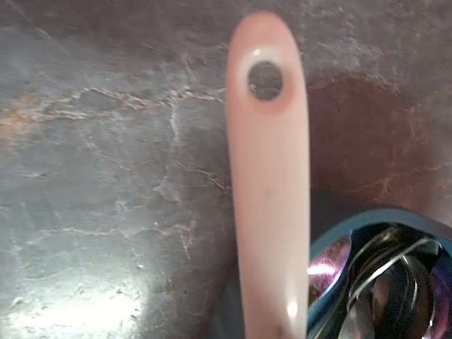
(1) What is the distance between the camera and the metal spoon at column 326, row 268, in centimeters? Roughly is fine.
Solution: 20 cm.
